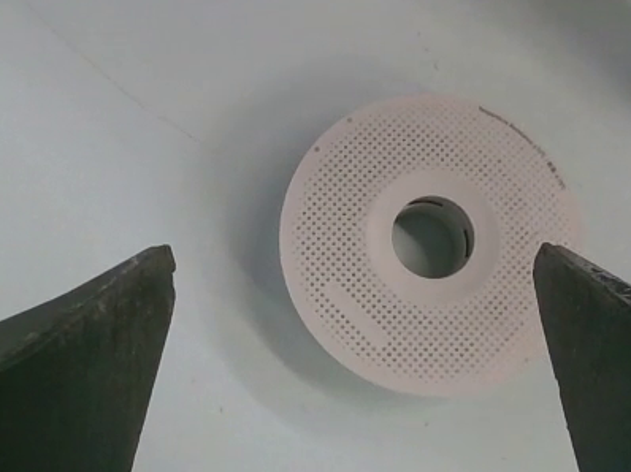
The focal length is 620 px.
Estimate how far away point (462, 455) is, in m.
0.435
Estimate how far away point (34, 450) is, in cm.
8.6
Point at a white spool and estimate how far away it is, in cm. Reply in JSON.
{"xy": [416, 334], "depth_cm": 38.9}
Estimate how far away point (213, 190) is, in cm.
46.7
